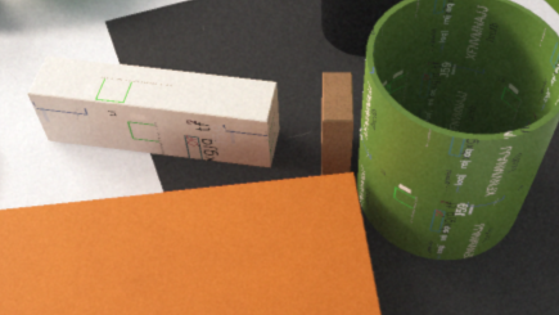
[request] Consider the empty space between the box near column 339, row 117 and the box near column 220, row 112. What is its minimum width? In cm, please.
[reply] 4
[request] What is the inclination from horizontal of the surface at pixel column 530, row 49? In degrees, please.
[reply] 90
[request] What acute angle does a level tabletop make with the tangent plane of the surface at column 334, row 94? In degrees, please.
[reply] 0
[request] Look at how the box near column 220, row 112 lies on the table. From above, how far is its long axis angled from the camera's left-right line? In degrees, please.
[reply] 10
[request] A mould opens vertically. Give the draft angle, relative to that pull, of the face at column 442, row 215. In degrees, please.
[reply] 1
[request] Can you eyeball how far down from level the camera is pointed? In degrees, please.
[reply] 54
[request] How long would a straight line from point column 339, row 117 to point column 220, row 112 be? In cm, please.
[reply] 9
